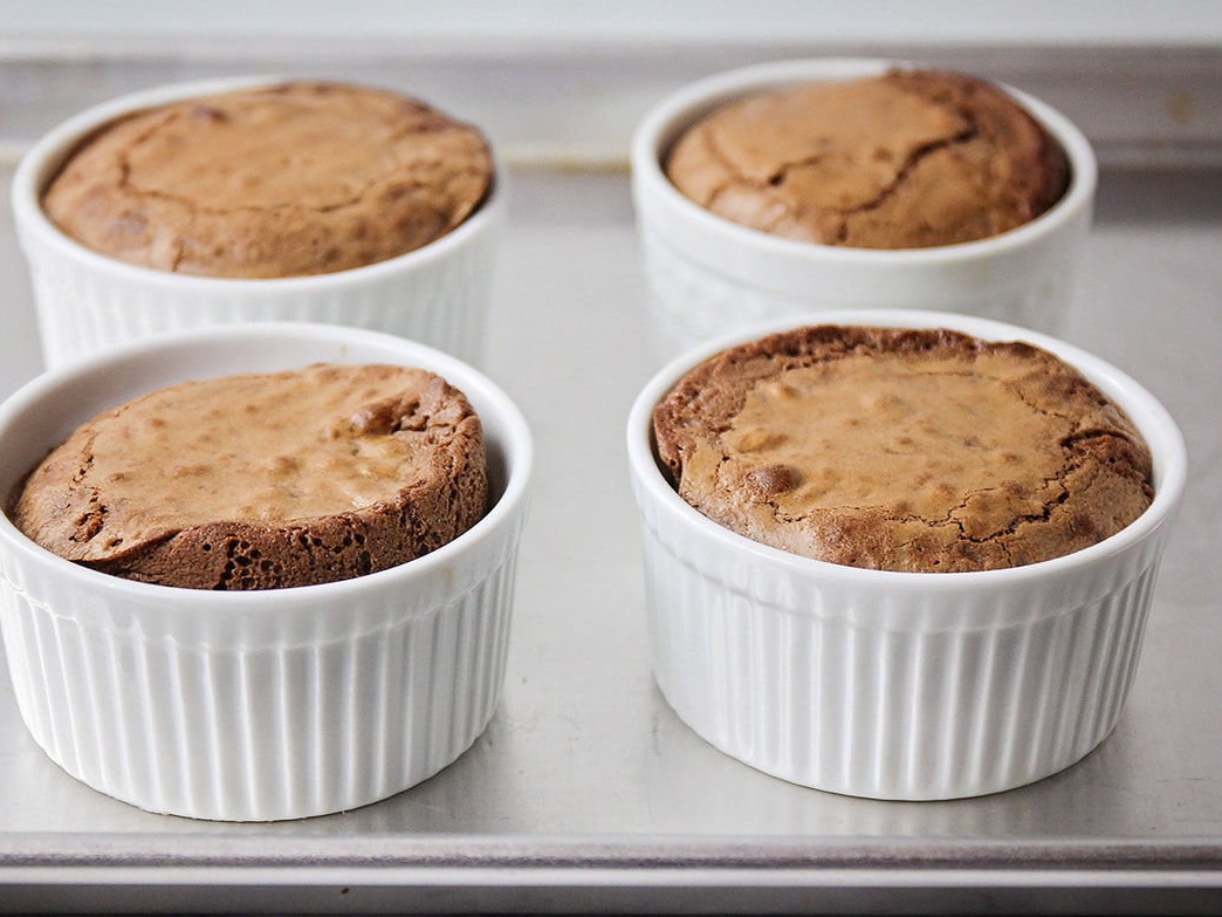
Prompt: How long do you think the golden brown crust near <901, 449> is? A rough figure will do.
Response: approximately 8 cm

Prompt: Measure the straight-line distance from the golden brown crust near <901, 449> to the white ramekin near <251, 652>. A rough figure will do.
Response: approximately 11 cm

